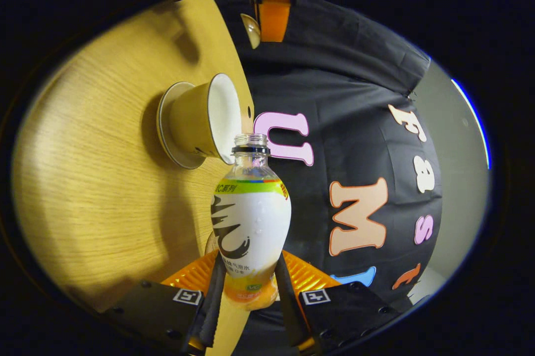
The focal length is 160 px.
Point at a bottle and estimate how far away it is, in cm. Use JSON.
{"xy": [250, 209], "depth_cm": 10.0}
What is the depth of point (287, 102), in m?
0.804
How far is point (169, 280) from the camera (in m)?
0.077
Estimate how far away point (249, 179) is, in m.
0.108
